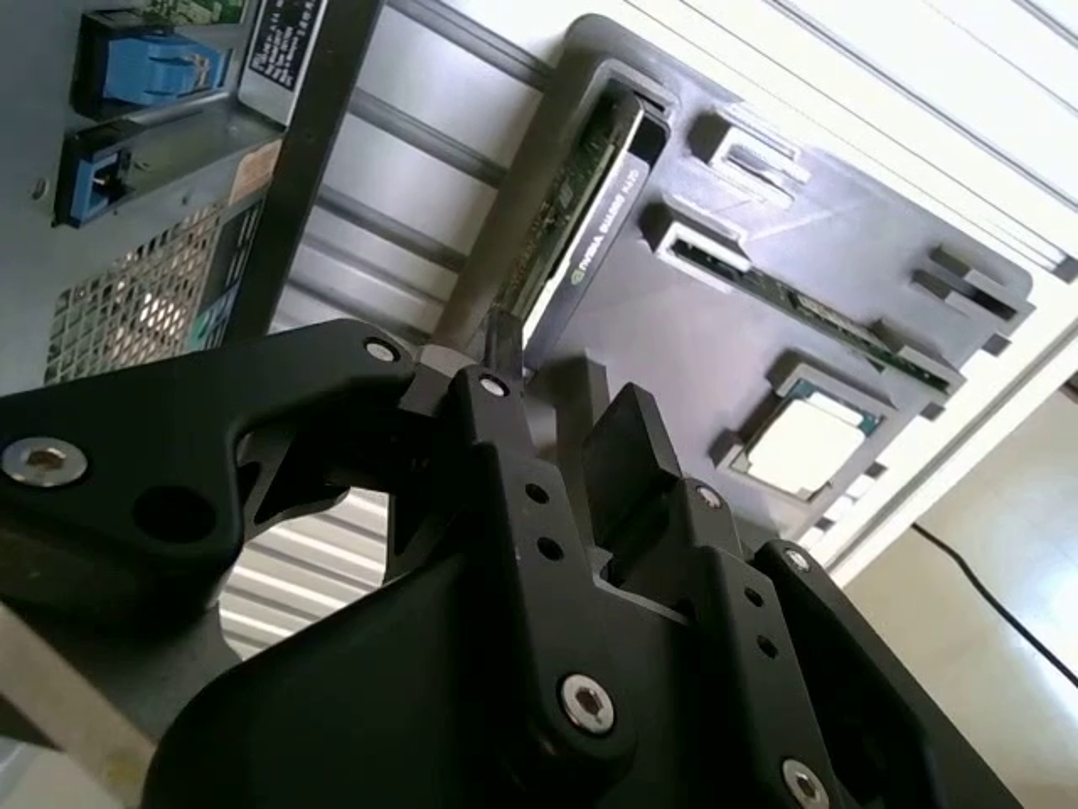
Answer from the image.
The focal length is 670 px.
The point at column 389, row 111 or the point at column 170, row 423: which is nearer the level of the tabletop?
The point at column 389, row 111
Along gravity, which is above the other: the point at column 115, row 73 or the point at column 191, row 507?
The point at column 191, row 507
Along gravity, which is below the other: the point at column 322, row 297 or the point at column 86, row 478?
The point at column 322, row 297
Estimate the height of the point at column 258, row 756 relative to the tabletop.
9.4 in
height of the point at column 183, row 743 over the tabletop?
9.4 in
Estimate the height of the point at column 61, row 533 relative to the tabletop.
8.9 in
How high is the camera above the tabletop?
10.6 in
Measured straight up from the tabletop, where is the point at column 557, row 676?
9.0 in
